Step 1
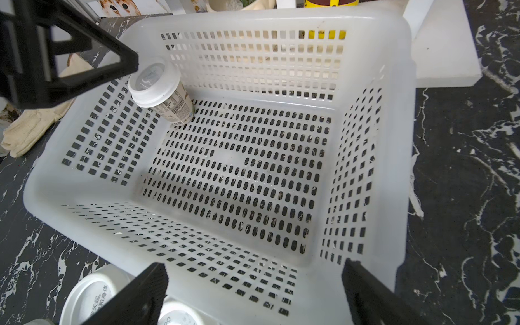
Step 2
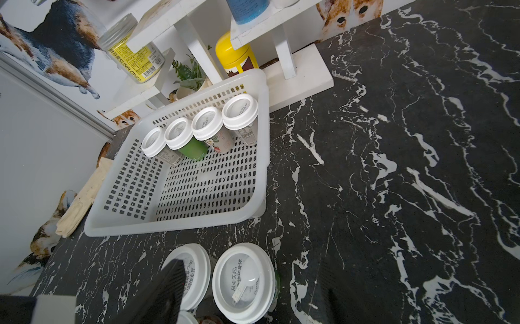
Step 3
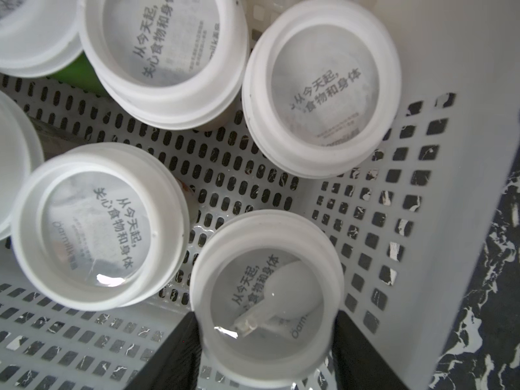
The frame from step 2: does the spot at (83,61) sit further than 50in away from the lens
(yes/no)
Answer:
No.
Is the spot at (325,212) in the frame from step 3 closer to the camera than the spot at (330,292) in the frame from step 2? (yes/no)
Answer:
No.
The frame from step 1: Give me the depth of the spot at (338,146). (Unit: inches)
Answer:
9.0in.
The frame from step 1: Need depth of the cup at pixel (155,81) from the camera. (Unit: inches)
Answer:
10.2in.
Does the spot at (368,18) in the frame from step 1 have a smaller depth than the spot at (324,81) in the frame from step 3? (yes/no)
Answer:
No.
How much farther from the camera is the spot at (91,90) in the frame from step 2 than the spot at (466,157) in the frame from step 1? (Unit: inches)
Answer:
16.9in.
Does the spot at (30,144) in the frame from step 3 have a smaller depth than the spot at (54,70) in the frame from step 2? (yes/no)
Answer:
Yes.
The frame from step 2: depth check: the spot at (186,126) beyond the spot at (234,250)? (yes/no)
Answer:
Yes.
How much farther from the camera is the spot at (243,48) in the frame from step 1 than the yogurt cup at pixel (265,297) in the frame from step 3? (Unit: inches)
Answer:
5.9in.
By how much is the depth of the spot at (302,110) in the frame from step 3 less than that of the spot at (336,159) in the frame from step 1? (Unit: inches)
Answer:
4.7in.
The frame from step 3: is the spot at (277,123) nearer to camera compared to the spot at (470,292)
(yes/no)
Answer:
Yes.
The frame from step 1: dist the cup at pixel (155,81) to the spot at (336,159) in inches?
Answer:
10.2in.
